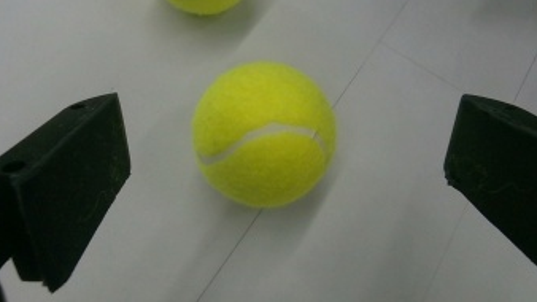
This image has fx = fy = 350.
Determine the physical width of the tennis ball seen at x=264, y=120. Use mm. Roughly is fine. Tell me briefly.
Approximately 61 millimeters.
